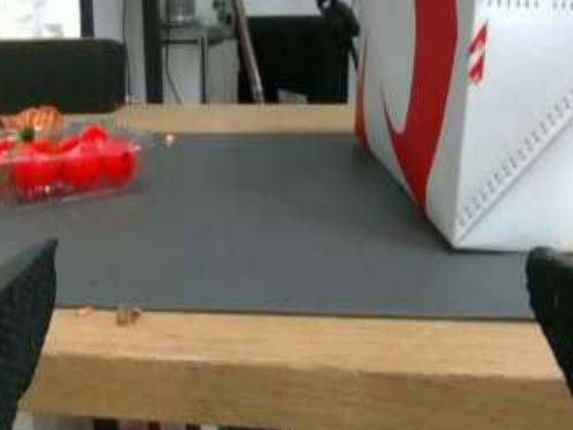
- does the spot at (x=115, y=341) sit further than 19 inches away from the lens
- no
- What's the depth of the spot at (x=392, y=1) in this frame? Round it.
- 15 inches
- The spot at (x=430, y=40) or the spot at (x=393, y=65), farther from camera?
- the spot at (x=393, y=65)
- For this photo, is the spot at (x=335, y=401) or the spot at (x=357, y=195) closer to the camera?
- the spot at (x=335, y=401)
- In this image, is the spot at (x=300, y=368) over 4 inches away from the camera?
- yes
